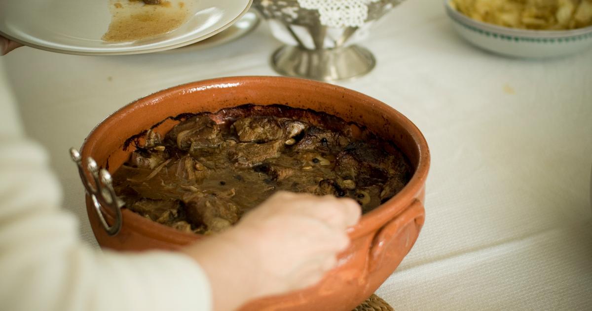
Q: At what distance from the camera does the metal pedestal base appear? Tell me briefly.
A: The depth of the metal pedestal base is 0.936 metres.
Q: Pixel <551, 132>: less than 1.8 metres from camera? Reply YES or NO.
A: YES.
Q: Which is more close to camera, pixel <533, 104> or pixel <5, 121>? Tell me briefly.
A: Comparing how far pixel <533, 104> and pixel <5, 121> are from the camera, the nearer is pixel <5, 121>.
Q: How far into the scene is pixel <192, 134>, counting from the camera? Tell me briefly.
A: Measured from the camera, pixel <192, 134> is 0.648 metres away.
